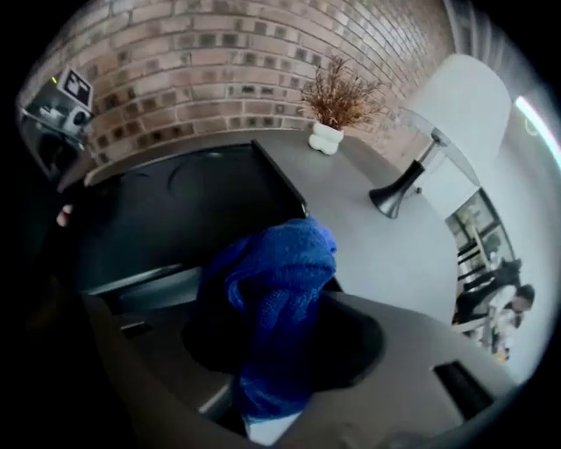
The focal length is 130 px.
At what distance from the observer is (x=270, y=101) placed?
0.418m

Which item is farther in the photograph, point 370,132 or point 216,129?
point 370,132

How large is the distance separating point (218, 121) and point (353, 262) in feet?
1.997

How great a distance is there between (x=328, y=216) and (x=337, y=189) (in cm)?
9.2

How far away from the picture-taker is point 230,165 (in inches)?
5.52

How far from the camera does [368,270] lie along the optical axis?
7.21 inches

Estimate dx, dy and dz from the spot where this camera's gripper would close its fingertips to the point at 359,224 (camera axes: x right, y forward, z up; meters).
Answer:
(0.160, 0.128, 0.049)

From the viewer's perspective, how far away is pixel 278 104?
443 mm

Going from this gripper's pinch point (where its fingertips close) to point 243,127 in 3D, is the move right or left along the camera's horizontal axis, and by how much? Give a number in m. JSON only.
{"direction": "left", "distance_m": 0.150}

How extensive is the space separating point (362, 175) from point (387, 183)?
12.8 cm

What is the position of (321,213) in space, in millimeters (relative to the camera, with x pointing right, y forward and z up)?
(72, 230, 17)

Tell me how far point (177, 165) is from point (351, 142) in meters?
0.725

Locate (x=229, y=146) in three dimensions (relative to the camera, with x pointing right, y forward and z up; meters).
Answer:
(-0.070, 0.158, 0.105)

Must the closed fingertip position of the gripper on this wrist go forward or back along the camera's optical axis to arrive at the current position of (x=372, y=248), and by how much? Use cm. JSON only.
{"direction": "forward", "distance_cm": 10.3}

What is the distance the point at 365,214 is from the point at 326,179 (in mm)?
121

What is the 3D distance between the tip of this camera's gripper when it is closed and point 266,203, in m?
0.071

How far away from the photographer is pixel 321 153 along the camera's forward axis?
1.235 feet

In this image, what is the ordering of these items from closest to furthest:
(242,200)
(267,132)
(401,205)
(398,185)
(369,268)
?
(242,200) → (369,268) → (398,185) → (401,205) → (267,132)

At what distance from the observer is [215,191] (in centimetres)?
11.5

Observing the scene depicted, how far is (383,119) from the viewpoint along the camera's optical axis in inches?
28.38

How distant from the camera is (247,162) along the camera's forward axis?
147 millimetres

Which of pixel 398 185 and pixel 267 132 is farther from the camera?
pixel 267 132

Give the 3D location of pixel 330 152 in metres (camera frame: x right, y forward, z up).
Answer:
(0.153, 0.364, 0.219)

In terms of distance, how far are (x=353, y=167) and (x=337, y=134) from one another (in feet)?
0.389

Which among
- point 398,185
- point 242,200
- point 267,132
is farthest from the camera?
point 267,132

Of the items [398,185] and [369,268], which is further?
[398,185]

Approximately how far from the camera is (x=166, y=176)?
0.379ft
